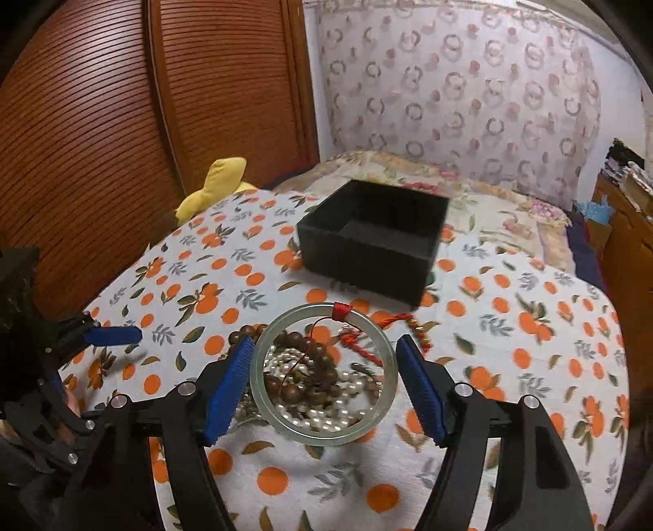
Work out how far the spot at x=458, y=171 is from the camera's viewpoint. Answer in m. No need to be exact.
1.69
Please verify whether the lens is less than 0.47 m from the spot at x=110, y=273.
no
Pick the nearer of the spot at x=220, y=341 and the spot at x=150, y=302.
spot at x=220, y=341
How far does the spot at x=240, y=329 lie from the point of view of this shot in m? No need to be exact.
0.21
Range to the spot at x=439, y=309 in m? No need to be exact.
0.21
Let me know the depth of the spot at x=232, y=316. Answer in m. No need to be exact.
0.23
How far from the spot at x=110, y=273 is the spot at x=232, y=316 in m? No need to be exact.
0.74
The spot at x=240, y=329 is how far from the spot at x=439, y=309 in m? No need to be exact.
0.18
